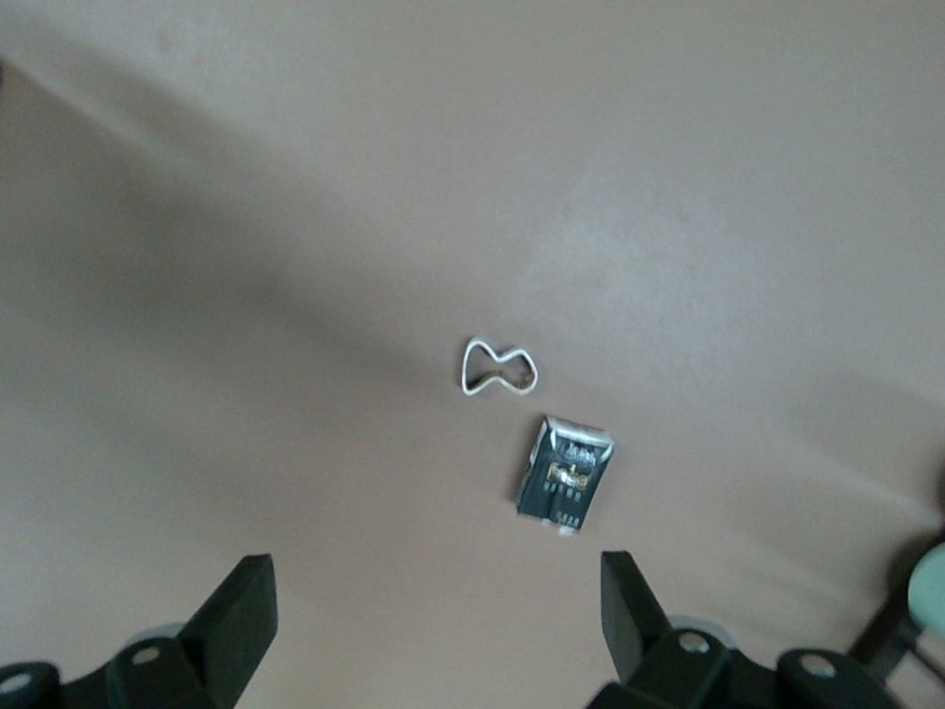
Is the gripper going to be short of the packet @ x=563, y=473 even after moving 50 cm in the direction it points? Return a boolean.
False
Where's the packet @ x=563, y=473 relative to the claw, left or right?
The side of the gripper that the packet @ x=563, y=473 is on is the right.
